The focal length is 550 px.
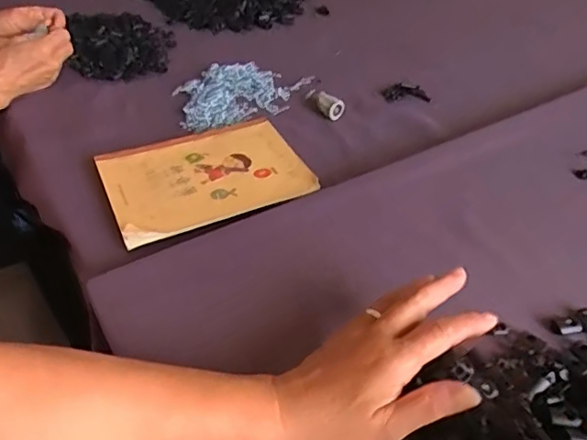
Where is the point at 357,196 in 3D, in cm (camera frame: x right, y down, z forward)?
(6.4, -2.4, 55.6)

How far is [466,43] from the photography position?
974mm

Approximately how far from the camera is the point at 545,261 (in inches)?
20.08

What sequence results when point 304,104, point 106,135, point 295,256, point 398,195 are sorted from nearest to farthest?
1. point 295,256
2. point 398,195
3. point 106,135
4. point 304,104

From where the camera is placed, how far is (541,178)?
0.60 m

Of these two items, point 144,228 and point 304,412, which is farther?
point 144,228

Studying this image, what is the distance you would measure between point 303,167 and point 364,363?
0.31 metres

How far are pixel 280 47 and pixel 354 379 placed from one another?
68.3 cm

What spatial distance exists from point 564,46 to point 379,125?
0.47 meters

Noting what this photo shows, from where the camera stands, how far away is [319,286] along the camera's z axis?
0.47m

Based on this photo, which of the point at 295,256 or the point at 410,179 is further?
the point at 410,179

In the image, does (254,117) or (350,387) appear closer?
(350,387)

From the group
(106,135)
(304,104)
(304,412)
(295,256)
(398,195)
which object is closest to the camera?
(304,412)

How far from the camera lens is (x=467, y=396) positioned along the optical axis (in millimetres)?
329

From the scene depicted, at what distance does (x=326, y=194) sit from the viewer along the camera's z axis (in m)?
0.57

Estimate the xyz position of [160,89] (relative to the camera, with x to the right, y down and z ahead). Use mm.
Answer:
(-181, -179, 747)

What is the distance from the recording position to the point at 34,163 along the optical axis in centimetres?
62.9

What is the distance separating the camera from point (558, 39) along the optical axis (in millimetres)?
1005

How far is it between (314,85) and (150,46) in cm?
26.3

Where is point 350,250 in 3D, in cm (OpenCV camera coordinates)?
(5.2, 2.8, 50.0)

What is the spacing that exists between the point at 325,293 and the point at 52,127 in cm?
41.2

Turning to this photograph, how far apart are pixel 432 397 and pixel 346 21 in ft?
2.59

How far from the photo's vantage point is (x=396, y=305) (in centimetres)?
38.2
